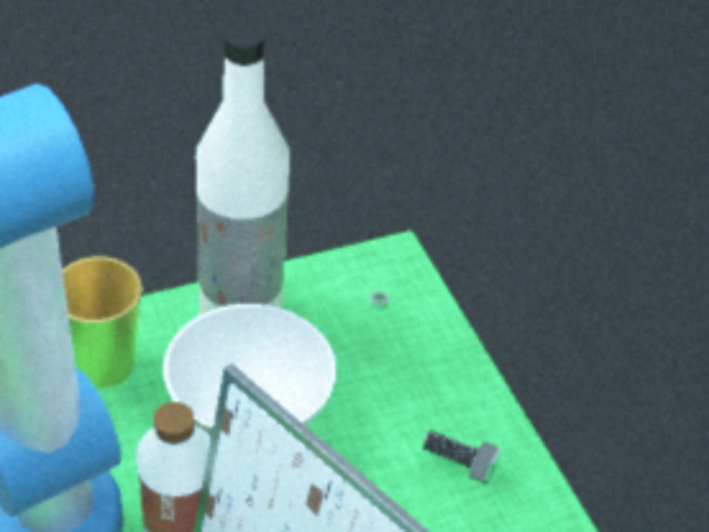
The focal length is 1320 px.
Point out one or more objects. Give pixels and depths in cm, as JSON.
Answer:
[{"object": "cup", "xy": [95, 300], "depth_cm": 113.8}, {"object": "bottle", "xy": [241, 187], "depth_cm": 105.9}]

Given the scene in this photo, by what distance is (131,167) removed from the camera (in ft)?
7.675

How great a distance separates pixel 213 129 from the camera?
1055mm

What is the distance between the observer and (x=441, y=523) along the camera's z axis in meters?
1.065

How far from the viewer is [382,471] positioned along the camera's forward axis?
1.096m

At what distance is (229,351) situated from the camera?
3.778 ft

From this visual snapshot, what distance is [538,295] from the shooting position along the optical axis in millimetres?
2183

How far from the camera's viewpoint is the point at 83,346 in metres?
1.090

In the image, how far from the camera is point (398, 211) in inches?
90.70
